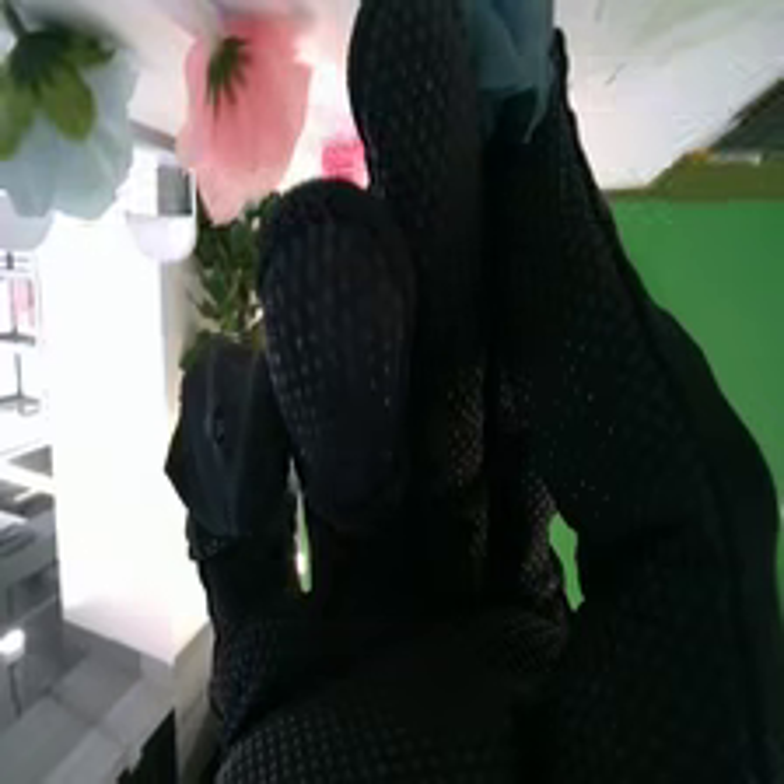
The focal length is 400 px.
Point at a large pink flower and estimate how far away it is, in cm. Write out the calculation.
Pixel: (250, 92)
Endpoints: (189, 113), (301, 123)
Size in pixels = √((301 - 189)² + (123 - 113)²) = 112 px
Physical size ≈ 3.7 cm
Distance = focal length · physical size / size in pixels = 400 · 3.7 / 112 = 13.2 cm
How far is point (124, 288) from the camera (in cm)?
265.1
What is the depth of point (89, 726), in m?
2.612
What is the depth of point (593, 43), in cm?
12.5
